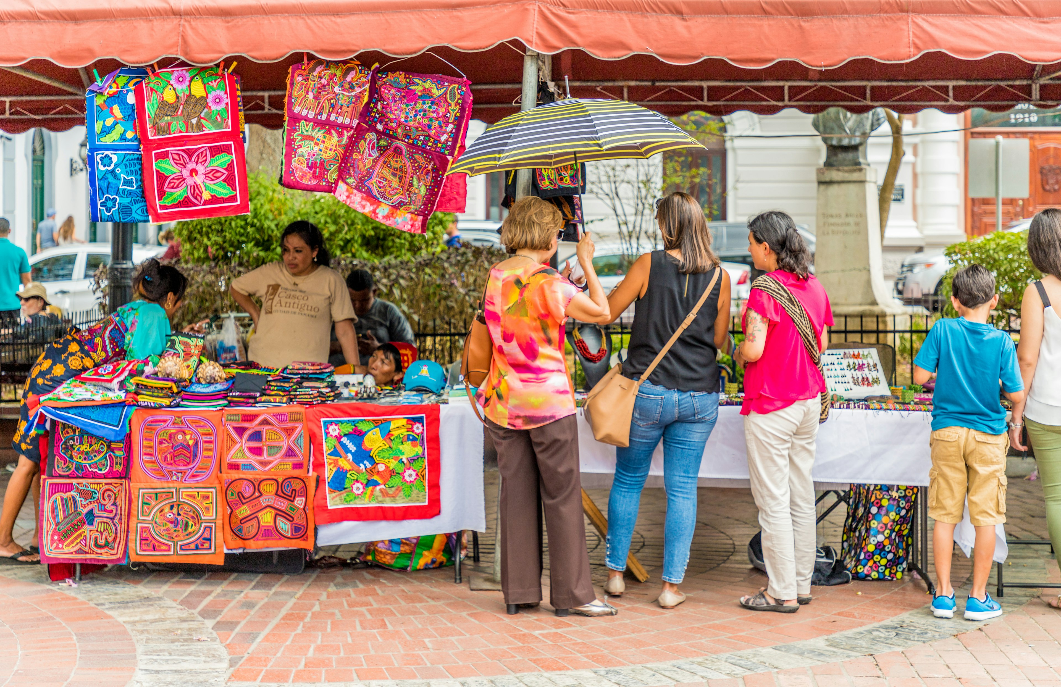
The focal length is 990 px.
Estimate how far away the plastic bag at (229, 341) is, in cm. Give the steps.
Opposite edges: (229, 312), (238, 361)
True size ≈ 33.0 cm
Apparent size = √((238 - 229)² + (361 - 312)²) = 50 px
Distance = focal length × true size / apparent size = 990 × 33.0 / 50 = 653.4 cm
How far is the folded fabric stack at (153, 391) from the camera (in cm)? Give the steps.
Opposite edges: (134, 391), (180, 389)
True size ≈ 24.2 cm
Apparent size = √((180 - 134)² + (391 - 389)²) = 46 px
Distance = focal length × true size / apparent size = 990 × 24.2 / 46 = 520.8 cm
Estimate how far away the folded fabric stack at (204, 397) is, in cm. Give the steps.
Opposite edges: (180, 396), (227, 394)
True size ≈ 25.0 cm
Apparent size = √((227 - 180)² + (396 - 394)²) = 47 px
Distance = focal length × true size / apparent size = 990 × 25.0 / 47 = 526.6 cm
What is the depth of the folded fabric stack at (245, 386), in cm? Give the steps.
Opposite edges: (230, 406), (268, 374)
True size ≈ 26.8 cm
Apparent size = √((268 - 230)² + (406 - 374)²) = 50 px
Distance = focal length × true size / apparent size = 990 × 26.8 / 50 = 530.6 cm
